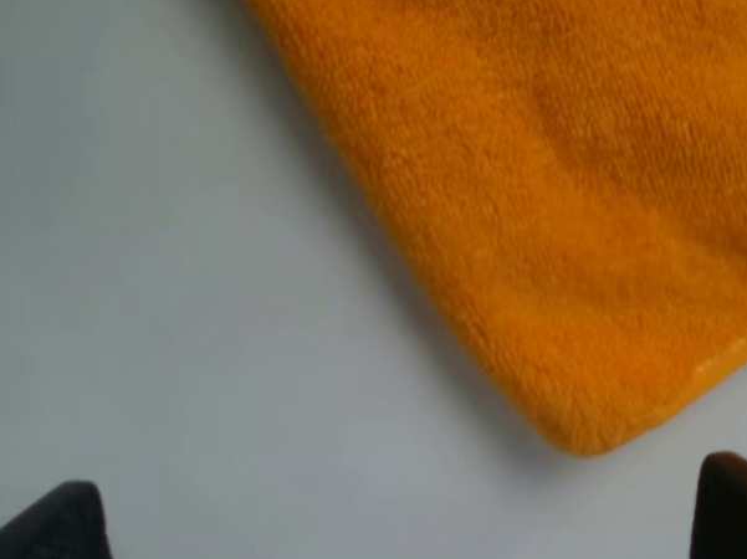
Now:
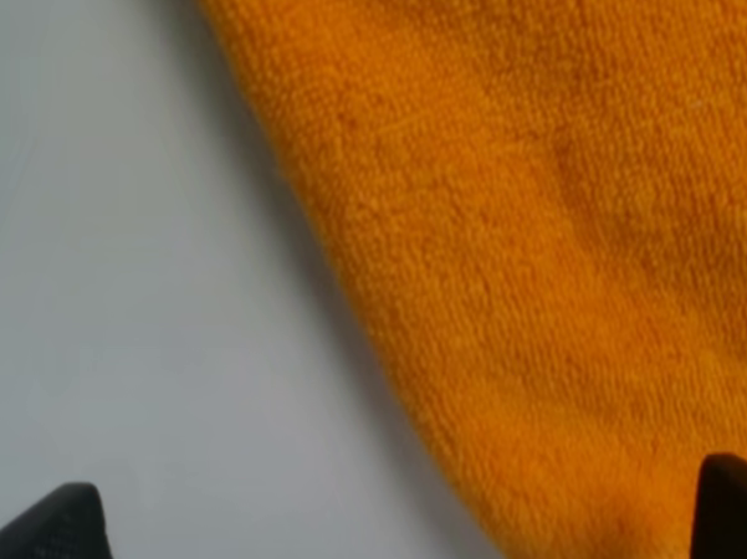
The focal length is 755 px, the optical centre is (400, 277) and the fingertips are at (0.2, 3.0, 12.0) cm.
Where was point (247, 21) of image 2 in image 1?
[296, 19]
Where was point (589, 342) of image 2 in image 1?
[579, 242]
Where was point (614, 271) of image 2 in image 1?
[590, 184]
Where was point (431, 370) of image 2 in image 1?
[462, 279]
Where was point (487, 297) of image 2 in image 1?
[497, 216]
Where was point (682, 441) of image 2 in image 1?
[661, 312]
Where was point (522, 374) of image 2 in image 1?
[531, 274]
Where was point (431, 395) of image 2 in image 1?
[464, 299]
